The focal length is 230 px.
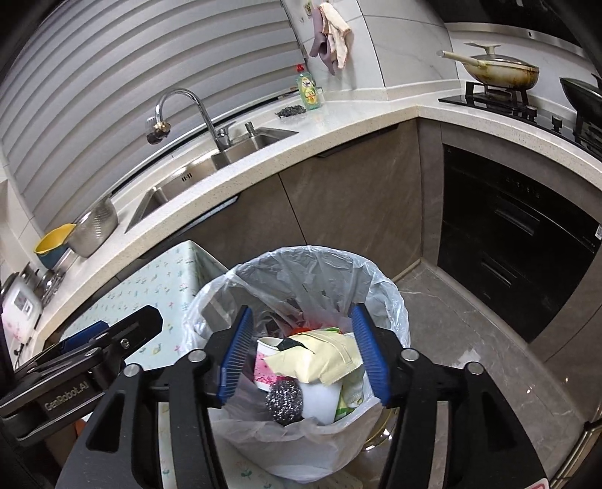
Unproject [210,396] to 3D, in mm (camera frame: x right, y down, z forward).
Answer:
(-30, 47, 61)

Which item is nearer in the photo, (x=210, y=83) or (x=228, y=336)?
(x=228, y=336)

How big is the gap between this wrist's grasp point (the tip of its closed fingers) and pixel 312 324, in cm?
32.8

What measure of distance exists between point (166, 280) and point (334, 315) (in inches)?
12.78

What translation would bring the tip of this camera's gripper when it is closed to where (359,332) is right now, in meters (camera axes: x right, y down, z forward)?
(0.026, 0.001, -0.026)

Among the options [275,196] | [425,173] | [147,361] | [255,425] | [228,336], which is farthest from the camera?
[425,173]

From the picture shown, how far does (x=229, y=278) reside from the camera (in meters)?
0.299

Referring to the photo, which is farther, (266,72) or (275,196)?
(266,72)

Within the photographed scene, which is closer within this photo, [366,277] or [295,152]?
[366,277]

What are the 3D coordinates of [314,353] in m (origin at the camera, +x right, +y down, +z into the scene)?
(0.015, 0.126, 0.273)

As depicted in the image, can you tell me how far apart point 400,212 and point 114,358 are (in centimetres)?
88.3

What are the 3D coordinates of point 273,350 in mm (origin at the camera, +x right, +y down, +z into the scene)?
(-42, 143, 321)

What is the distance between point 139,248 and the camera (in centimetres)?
45.6

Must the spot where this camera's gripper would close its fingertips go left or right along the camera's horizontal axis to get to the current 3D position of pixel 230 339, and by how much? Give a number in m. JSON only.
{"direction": "left", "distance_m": 0.031}

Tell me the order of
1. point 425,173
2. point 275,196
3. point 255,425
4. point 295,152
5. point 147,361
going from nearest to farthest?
1. point 255,425
2. point 147,361
3. point 295,152
4. point 275,196
5. point 425,173

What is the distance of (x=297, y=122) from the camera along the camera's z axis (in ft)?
2.349

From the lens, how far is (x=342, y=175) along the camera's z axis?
61.6cm

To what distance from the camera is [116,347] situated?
0.247 ft

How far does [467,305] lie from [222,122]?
1.401 m

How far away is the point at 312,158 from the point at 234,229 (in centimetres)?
26.5

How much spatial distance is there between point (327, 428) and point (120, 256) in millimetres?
561

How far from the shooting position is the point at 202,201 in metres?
0.478

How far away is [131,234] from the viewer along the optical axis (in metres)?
0.483

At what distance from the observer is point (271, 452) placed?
0.160m

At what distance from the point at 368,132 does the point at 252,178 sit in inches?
13.34

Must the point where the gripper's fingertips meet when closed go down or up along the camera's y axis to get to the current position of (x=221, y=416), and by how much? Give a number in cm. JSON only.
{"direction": "down", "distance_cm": 11.2}

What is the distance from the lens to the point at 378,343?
0.085m
